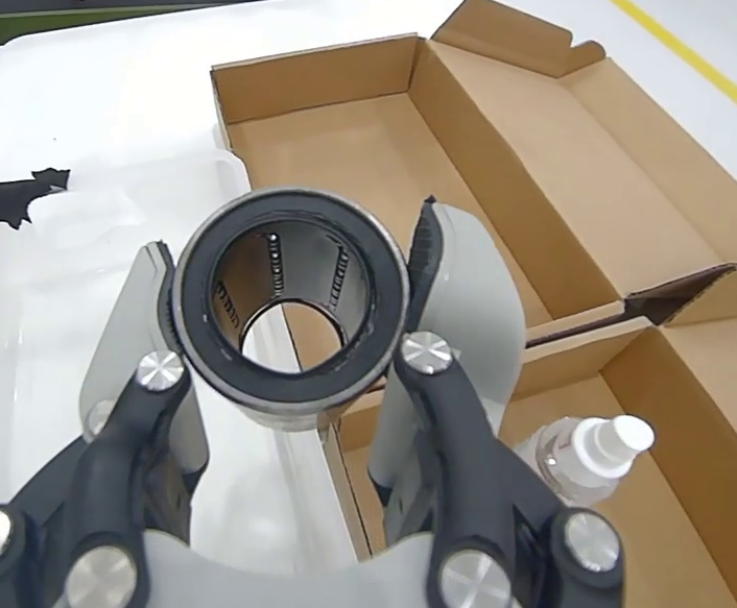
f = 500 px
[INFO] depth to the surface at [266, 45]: 541 mm
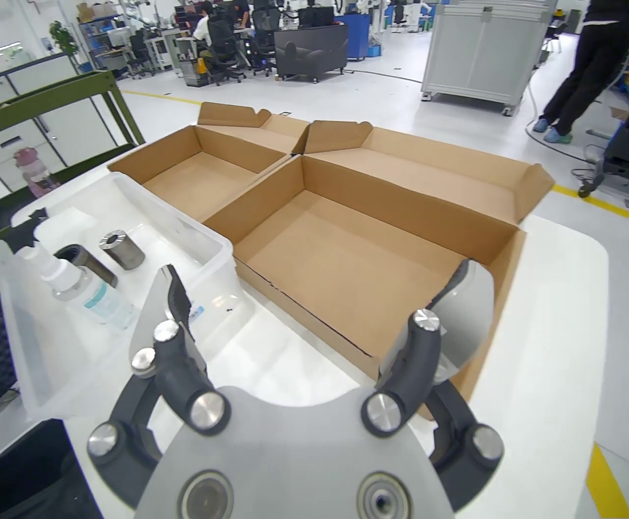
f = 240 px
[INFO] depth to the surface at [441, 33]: 1856 mm
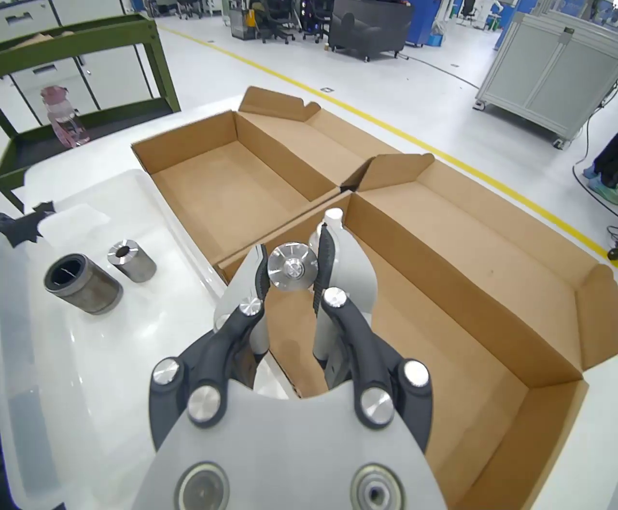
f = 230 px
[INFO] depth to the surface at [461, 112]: 1955 mm
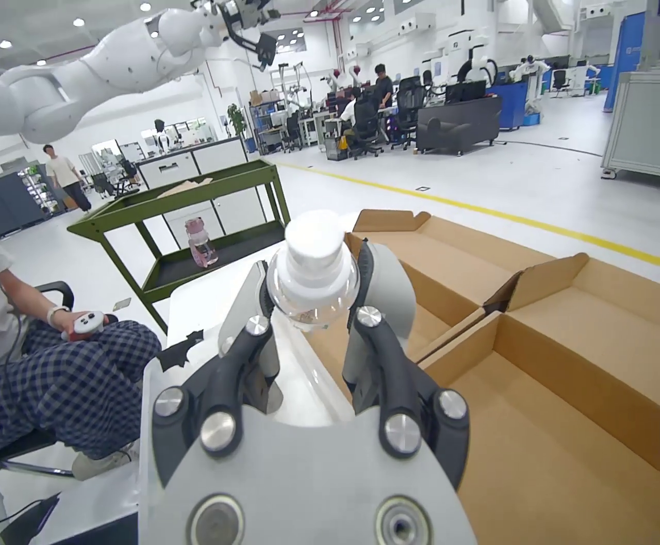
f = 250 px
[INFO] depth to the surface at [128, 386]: 549 mm
